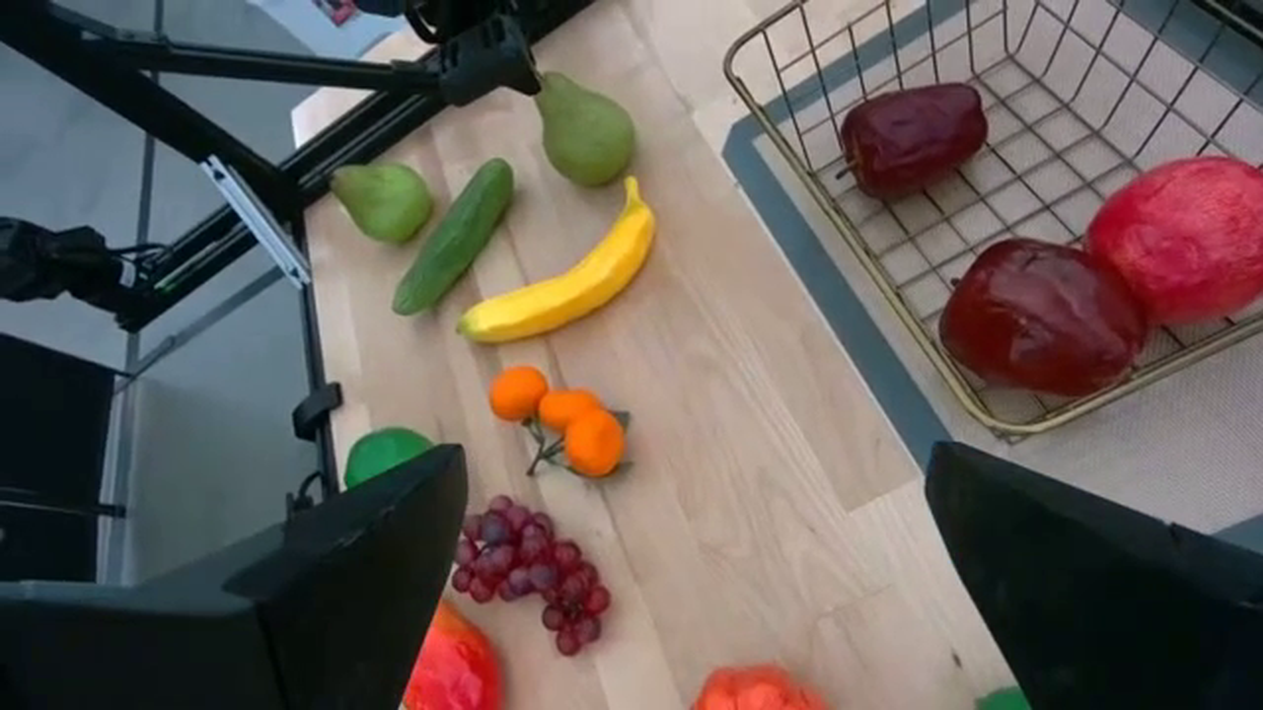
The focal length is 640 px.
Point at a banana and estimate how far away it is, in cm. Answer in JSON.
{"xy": [555, 302], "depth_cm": 49.1}
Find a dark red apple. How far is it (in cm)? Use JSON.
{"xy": [1040, 324], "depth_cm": 30.9}
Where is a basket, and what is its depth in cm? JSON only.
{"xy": [1119, 85], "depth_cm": 40.4}
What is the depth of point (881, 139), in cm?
39.5
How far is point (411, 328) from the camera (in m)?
0.588
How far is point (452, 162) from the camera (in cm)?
65.0
